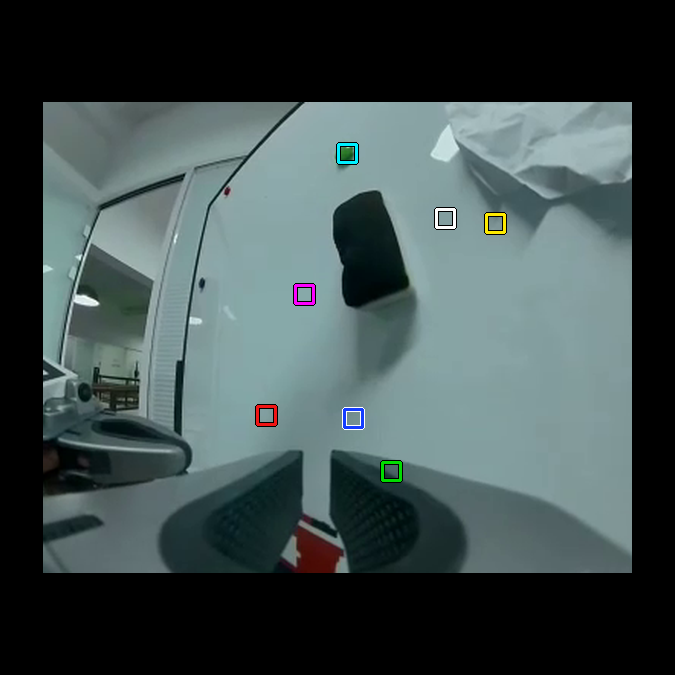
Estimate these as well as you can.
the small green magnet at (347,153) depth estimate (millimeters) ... 252
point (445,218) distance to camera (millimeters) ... 174
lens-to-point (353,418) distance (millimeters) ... 203
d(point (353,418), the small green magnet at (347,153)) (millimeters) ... 315
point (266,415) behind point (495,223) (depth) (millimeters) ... 138
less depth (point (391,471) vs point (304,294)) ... point (391,471)
